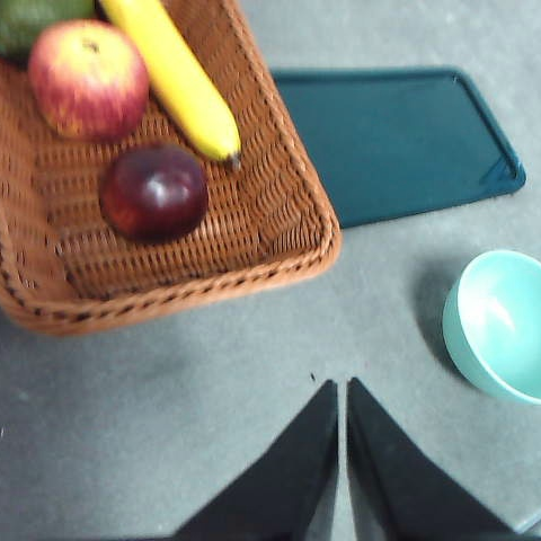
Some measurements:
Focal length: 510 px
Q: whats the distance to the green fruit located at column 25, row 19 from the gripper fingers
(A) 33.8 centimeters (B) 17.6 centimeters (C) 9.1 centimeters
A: A
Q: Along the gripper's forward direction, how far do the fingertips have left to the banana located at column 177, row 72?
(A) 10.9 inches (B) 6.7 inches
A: A
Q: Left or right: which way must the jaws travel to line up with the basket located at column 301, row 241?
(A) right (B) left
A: B
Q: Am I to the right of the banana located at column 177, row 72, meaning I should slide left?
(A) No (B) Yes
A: B
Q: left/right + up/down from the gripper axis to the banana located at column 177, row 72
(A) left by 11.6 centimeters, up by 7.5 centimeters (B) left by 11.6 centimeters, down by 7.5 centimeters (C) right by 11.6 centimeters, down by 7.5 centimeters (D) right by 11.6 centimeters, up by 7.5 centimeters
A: A
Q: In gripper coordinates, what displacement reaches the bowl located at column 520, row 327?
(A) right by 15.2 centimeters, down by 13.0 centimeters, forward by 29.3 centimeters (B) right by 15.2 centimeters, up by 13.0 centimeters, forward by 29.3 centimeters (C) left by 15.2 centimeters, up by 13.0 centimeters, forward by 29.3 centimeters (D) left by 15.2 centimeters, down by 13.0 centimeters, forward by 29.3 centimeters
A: A
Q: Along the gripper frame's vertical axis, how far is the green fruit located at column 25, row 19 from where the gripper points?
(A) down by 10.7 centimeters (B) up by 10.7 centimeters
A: B
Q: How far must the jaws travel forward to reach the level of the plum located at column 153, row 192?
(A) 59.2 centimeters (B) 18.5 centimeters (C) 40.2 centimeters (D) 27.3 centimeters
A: B
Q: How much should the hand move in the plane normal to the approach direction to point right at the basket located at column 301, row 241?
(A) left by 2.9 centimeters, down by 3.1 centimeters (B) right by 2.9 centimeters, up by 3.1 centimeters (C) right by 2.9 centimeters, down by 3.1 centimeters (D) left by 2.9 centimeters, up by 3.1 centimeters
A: A
